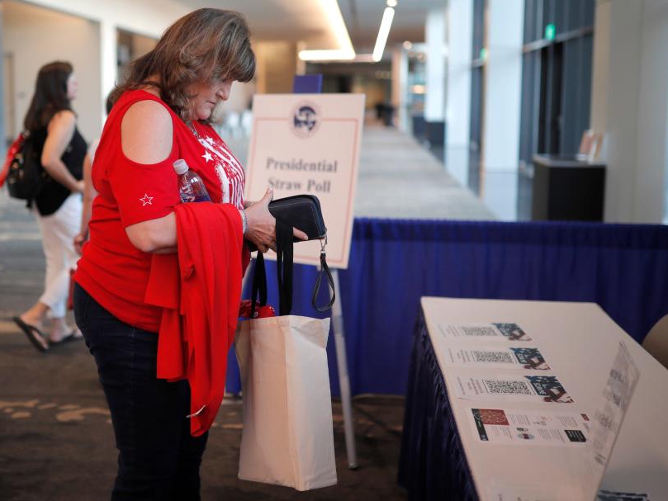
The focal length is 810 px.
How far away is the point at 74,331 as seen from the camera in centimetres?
462

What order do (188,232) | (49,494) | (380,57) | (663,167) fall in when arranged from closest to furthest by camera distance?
1. (188,232)
2. (49,494)
3. (663,167)
4. (380,57)

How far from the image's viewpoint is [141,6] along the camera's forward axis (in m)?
20.4

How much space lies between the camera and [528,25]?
15.6m

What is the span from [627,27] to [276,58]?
3140cm

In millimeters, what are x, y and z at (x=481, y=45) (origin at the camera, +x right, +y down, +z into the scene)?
(3922, -5437, 21469)

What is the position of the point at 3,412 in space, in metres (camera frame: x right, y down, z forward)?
(-1.43, 0.70, 3.45)

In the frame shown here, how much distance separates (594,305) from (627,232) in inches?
38.0

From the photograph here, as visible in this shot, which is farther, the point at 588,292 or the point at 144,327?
the point at 588,292

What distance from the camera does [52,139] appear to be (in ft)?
12.9

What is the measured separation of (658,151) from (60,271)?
16.2 ft

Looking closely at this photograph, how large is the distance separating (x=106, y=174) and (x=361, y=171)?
13.3 metres

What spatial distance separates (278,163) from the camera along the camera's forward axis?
3.26m

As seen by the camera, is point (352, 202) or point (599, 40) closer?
point (352, 202)

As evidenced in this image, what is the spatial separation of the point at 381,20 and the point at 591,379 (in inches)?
1007

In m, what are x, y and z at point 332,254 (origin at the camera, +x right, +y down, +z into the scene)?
(-0.01, 0.02, 3.07)

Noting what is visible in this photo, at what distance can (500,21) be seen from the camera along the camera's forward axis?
14.7m

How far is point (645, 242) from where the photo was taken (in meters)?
3.54

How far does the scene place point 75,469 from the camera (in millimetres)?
2899

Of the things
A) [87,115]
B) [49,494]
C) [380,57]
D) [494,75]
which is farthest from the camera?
[380,57]

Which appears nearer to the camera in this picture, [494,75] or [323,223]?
[323,223]

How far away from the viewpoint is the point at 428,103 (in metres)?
26.9

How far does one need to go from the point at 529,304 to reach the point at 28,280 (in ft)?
14.9
